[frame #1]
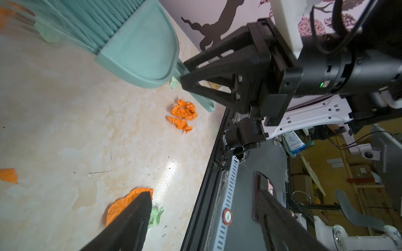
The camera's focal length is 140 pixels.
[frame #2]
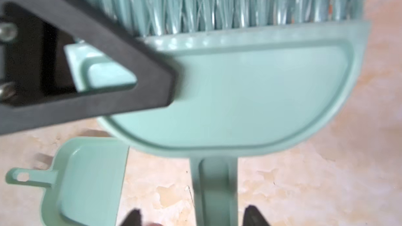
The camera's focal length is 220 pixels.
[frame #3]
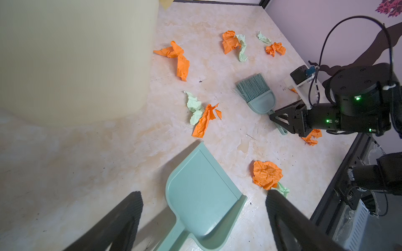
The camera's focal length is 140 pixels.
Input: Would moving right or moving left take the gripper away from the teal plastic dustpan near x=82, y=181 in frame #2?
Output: right
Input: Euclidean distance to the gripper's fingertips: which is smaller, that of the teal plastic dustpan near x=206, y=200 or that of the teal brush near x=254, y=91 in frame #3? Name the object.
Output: teal plastic dustpan
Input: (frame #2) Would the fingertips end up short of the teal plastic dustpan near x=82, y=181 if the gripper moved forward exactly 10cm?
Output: yep
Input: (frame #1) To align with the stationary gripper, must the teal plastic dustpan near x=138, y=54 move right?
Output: yep
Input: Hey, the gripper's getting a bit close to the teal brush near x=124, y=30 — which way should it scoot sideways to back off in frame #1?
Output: right
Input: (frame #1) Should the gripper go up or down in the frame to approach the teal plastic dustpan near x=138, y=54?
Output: up
